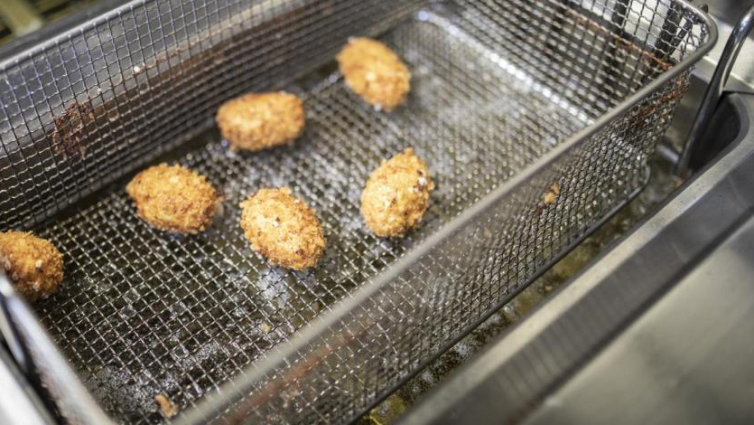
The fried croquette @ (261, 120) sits 72cm from the camera.
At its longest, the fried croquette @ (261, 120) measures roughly 5cm.
